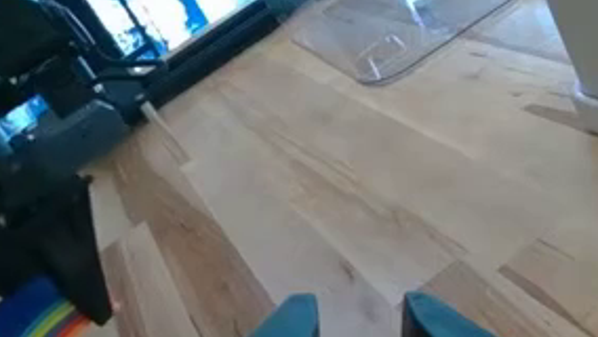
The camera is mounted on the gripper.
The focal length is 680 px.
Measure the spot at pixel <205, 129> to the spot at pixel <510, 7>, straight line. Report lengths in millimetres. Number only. 275
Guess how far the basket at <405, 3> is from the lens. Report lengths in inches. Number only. 24.3
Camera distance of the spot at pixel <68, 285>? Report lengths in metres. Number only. 0.347
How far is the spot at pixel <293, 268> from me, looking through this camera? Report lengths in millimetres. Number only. 378
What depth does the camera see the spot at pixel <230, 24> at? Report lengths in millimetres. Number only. 770
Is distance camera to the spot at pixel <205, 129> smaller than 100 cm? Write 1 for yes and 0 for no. 1
